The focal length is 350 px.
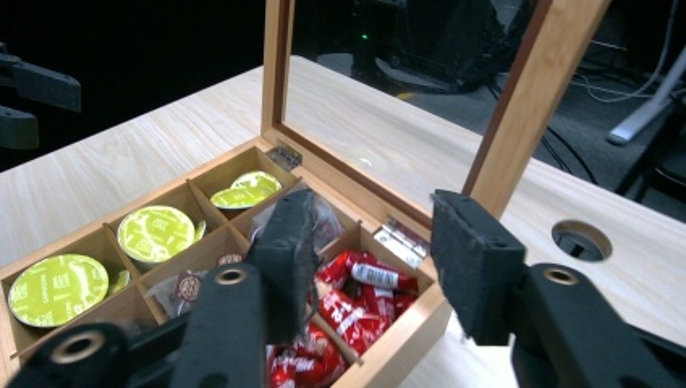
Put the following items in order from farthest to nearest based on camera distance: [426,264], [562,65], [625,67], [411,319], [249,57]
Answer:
[625,67] > [249,57] > [426,264] > [411,319] > [562,65]

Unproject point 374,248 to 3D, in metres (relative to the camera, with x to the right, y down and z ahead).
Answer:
(0.023, 0.039, 0.248)

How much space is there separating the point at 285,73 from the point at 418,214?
16.6 cm

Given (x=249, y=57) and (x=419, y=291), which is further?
(x=249, y=57)

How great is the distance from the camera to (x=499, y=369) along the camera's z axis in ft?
0.817

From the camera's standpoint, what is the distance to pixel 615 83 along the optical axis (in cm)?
172.6

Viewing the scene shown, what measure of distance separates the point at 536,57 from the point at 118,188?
437 mm

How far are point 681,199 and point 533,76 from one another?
0.803m

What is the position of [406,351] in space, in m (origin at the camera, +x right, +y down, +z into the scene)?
(0.039, 0.096, 0.212)

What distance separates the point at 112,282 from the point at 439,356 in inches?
9.98

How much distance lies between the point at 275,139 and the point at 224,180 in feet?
0.198

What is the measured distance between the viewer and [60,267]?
24.8 cm

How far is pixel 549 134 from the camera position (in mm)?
1460

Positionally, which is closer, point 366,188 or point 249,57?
point 366,188

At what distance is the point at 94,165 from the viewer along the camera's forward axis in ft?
1.460

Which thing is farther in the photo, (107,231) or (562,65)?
(107,231)

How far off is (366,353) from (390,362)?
18 millimetres

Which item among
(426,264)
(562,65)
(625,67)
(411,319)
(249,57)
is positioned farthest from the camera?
(625,67)

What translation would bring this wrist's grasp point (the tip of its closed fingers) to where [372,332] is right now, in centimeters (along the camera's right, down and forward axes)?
(0.9, 7.3, 8.9)

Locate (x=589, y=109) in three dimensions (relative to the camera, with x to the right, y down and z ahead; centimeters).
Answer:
(112.2, -38.3, 158.1)

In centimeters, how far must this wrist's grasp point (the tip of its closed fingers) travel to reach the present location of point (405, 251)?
13.3

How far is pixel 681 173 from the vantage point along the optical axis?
0.693 meters

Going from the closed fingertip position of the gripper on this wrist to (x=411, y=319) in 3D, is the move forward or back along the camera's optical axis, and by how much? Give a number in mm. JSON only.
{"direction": "forward", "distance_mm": 89}

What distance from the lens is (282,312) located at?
78mm

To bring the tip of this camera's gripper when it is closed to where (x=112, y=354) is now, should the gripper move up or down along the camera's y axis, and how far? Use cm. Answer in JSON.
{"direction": "down", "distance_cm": 1.9}

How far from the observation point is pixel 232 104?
1.759 ft

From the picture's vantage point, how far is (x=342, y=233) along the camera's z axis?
0.865 ft
